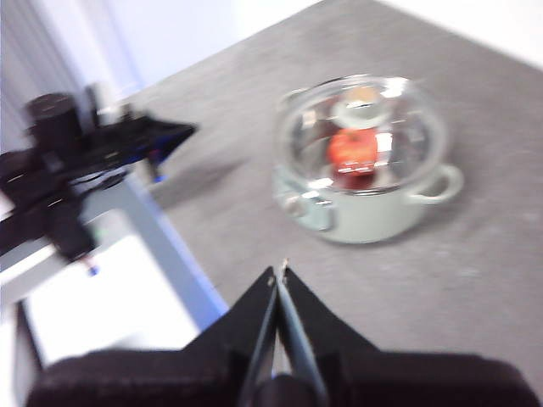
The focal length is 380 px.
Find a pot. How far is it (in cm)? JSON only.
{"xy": [364, 198], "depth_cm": 48.3}
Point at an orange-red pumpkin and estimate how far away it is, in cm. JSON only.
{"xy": [352, 152], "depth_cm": 56.2}
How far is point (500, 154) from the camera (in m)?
0.666
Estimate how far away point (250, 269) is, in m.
0.586
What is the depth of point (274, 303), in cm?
11.0
